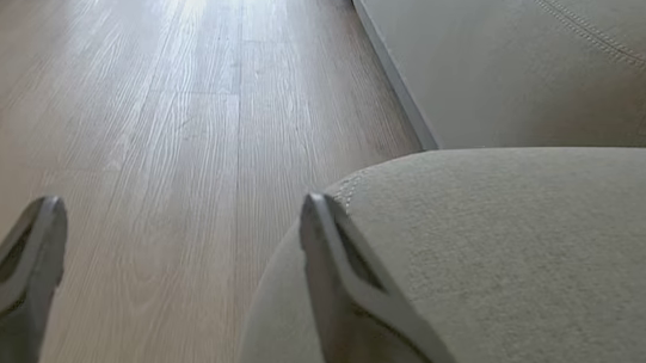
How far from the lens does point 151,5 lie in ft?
5.34

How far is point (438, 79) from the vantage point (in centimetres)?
87.0

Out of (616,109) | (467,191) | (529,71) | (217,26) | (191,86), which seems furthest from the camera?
(217,26)

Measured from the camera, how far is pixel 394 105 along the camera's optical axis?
3.988 feet

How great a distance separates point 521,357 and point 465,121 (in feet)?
1.85

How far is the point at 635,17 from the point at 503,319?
45.4 centimetres

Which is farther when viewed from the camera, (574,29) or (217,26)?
(217,26)

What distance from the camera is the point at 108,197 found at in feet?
2.79

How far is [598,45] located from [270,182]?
0.50 metres

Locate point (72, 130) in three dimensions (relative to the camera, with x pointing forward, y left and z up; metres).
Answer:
(0.996, 0.442, 0.085)

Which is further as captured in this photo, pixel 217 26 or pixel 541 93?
pixel 217 26

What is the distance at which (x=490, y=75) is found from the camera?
711 mm

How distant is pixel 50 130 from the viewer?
3.238 feet

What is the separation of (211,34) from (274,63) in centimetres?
24.1

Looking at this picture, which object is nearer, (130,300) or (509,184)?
(509,184)

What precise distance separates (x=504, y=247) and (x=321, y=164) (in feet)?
2.39

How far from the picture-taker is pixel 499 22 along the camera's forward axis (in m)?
0.72

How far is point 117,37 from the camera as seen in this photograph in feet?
4.57

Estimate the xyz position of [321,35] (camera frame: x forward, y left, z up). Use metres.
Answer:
(1.517, 0.004, 0.367)

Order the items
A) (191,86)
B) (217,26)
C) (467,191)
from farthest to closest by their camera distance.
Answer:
(217,26) > (191,86) > (467,191)

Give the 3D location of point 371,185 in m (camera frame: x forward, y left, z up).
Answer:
(0.331, -0.024, -0.002)

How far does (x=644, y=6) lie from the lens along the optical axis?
1.996 feet

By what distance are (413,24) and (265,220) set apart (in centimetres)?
39.8
